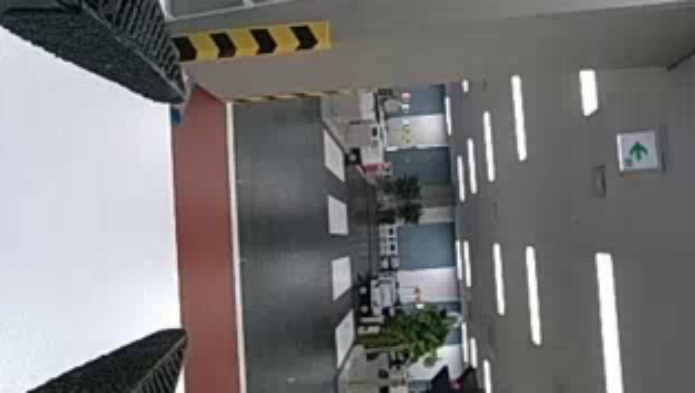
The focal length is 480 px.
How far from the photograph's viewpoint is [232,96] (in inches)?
114.68

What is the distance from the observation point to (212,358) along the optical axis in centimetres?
270.3

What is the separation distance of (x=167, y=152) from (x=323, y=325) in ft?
17.746

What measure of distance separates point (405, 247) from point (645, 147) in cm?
725.3

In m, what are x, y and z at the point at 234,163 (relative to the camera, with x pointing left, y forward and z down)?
(0.763, 3.330, -0.223)

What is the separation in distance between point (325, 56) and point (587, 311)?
345.4cm

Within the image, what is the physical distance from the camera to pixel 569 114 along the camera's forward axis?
14.734 ft

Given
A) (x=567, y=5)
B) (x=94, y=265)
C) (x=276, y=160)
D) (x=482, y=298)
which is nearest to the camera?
(x=94, y=265)

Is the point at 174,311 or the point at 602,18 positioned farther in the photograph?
the point at 602,18

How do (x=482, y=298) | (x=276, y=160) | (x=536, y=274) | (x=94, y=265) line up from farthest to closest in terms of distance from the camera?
(x=482, y=298) → (x=536, y=274) → (x=276, y=160) → (x=94, y=265)

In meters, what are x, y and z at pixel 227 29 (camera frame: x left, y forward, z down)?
(0.540, 2.241, -0.754)

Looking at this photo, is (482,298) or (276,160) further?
(482,298)

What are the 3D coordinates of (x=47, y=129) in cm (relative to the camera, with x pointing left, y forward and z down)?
(25.3, 42.1, -5.6)

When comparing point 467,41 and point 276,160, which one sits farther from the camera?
point 276,160

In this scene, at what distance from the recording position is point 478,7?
210.0cm

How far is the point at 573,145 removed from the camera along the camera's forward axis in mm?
4403

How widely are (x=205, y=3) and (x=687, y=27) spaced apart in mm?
2257

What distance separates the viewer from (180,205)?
2504 mm

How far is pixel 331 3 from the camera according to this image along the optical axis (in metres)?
2.189

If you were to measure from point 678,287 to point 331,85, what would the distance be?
2.397 meters

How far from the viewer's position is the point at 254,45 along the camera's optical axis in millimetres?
2260

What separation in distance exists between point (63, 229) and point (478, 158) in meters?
8.989

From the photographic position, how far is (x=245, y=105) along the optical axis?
3.693m
